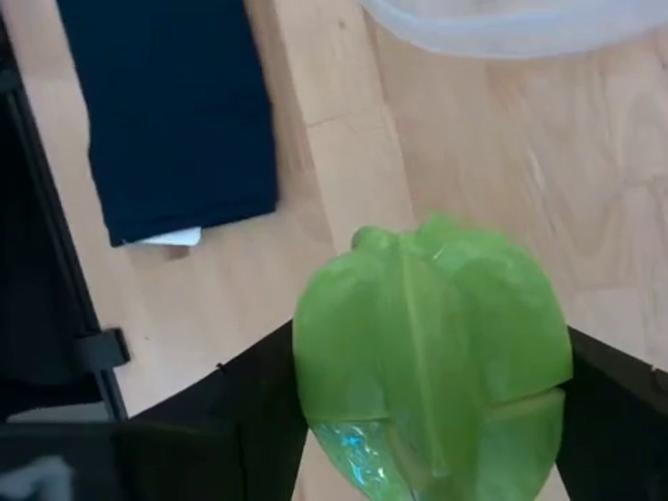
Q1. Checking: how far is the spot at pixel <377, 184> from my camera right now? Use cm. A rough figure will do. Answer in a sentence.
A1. Relative to the camera, the spot at pixel <377, 184> sits at a depth of 23cm.

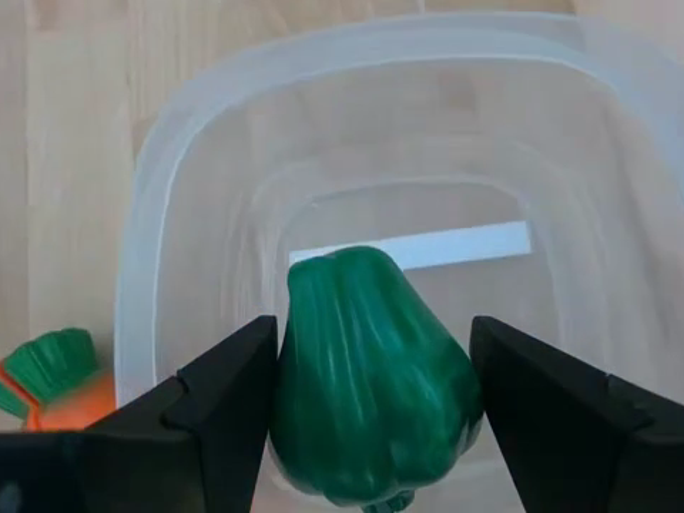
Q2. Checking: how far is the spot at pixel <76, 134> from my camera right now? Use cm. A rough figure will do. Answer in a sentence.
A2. Relative to the camera, the spot at pixel <76, 134> sits at a depth of 19cm.

